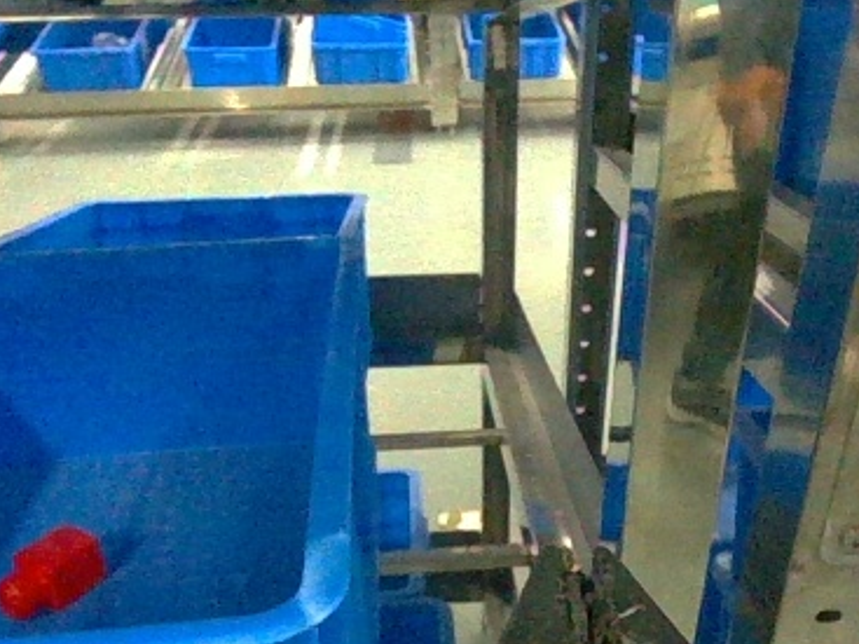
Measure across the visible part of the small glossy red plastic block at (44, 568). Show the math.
Real size: about 4.2 cm
Edge pixels: (30, 547), (69, 605)
Apparent size = sqrt((69 - 30)^2 + (605 - 547)^2) = 70 px
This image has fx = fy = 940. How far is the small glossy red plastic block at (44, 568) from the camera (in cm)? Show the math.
Depth = focal length * real size / apparent size = 940 * 4.2 / 70 = 56.4 cm
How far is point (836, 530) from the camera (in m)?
0.412
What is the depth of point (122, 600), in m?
0.570
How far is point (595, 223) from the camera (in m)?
1.030
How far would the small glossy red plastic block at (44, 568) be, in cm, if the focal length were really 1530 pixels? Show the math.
Depth = focal length * real size / apparent size = 1530 * 4.2 / 70 = 91.8 cm
